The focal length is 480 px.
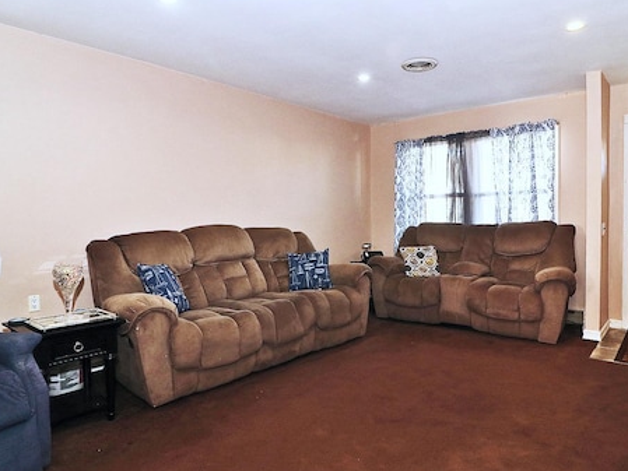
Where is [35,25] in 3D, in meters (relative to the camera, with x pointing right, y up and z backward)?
(-1.76, 1.33, -3.13)

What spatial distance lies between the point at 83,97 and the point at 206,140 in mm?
1090

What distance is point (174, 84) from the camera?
4.06m

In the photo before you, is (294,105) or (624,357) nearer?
(624,357)

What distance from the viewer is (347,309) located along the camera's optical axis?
13.5 feet

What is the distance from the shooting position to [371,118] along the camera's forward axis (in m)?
5.90

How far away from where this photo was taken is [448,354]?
3873mm

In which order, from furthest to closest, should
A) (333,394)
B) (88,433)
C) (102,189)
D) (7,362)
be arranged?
1. (102,189)
2. (333,394)
3. (88,433)
4. (7,362)

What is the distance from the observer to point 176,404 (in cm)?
295

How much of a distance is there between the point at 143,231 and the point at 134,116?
0.90 m

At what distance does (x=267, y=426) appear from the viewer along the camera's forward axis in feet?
8.53

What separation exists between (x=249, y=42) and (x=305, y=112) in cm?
202

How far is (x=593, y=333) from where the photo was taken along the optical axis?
4181 mm

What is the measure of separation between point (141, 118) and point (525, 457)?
349 cm

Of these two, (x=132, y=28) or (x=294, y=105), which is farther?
(x=294, y=105)

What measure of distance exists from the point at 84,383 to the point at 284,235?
7.37ft

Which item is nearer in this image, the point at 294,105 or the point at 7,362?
the point at 7,362

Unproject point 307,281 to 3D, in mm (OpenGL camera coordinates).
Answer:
(-59, -424, -4329)

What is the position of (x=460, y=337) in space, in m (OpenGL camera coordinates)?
(1.38, -0.96, -4.38)

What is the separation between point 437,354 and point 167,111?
3.00 meters

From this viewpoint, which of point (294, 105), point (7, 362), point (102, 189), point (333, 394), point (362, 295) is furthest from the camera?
point (294, 105)

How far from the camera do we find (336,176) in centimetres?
582

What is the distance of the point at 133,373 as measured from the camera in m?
2.97
